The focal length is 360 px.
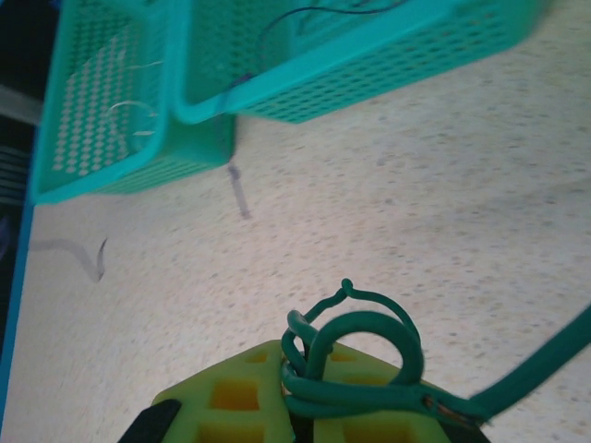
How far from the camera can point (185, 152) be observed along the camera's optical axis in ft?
1.04

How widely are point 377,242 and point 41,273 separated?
623 millimetres

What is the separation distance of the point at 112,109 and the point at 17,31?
0.31m

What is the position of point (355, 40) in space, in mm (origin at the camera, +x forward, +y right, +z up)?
(177, 29, 92)

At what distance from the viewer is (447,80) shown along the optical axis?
0.26m

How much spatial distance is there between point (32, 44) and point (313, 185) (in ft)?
2.15

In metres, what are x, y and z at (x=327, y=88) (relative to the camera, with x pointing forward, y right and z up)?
(0.249, 0.021, 0.095)

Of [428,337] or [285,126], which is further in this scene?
[285,126]

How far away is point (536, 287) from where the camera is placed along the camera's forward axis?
20.4cm

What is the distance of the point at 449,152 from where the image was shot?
9.71 inches

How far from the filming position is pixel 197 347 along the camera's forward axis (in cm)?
35.8

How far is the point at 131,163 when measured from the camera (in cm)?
28.9

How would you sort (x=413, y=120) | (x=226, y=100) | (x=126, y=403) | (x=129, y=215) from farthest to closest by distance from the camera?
(x=129, y=215) > (x=126, y=403) > (x=413, y=120) > (x=226, y=100)

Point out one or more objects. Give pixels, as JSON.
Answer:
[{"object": "coiled green cable", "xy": [355, 355]}]

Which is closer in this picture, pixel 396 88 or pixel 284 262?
pixel 396 88

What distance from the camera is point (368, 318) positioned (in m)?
0.06

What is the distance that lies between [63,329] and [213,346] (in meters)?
0.33

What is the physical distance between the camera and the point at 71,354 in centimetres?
50.7
